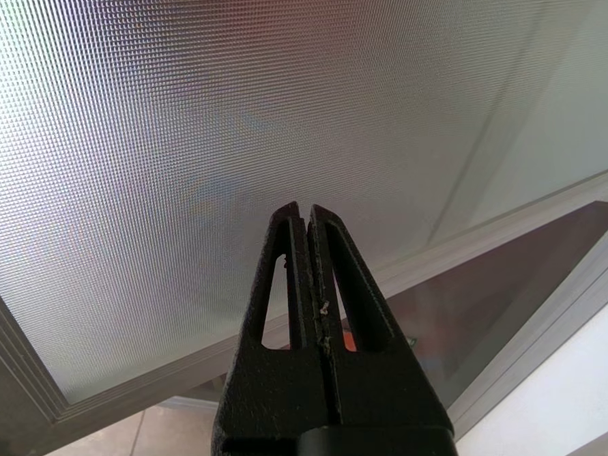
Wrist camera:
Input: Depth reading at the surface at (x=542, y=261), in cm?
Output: 56.9cm.
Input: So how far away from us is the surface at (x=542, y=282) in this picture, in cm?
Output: 59.8cm.
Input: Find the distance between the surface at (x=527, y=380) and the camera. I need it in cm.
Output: 76.3cm.
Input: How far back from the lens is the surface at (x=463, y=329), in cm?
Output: 69.3cm.
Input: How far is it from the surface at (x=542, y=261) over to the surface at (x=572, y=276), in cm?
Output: 5.0cm.
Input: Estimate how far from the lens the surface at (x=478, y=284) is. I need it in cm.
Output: 61.0cm.
